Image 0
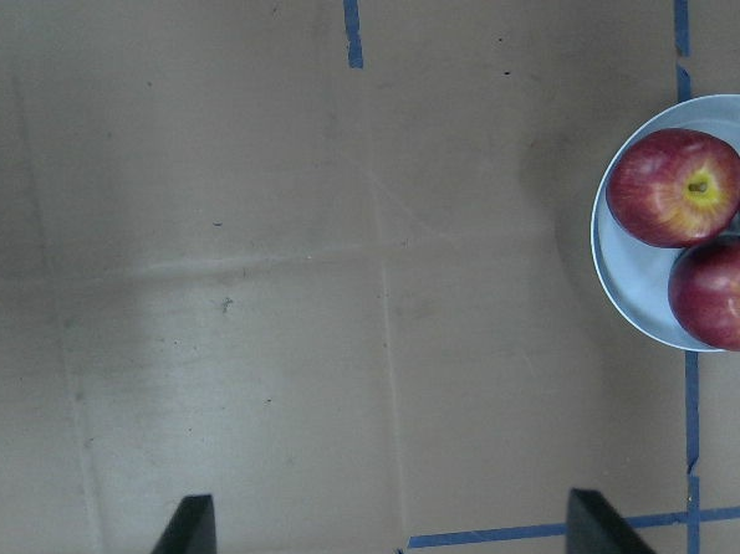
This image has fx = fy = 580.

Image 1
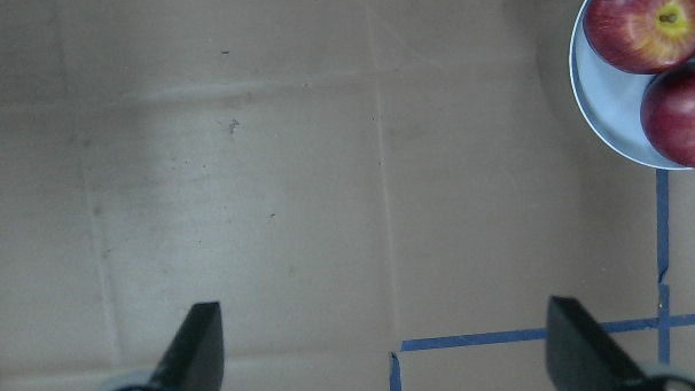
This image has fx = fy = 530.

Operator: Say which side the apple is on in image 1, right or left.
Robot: right
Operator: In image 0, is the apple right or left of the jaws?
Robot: right
